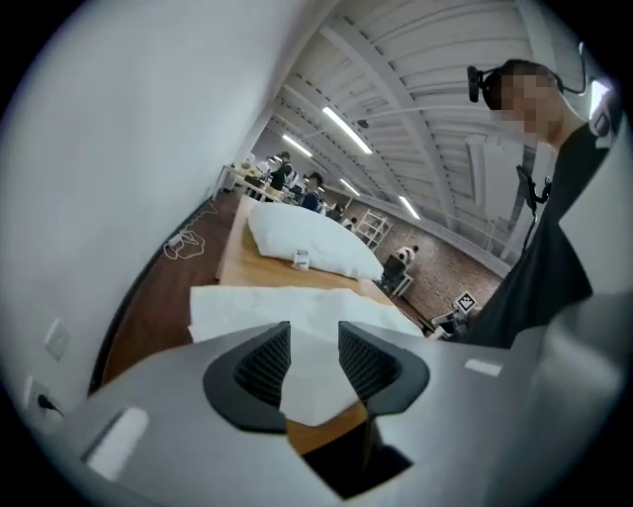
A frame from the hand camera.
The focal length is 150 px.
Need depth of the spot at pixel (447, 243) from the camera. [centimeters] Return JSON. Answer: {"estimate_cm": 380.1}
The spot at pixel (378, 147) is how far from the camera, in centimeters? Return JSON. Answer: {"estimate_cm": 313.1}
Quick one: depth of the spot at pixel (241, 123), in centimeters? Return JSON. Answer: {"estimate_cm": 190.3}
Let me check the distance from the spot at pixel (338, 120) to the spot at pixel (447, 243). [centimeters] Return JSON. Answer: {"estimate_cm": 461.2}
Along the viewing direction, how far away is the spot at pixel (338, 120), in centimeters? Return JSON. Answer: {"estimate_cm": 203.3}
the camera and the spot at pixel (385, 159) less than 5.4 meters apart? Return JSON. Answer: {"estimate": true}
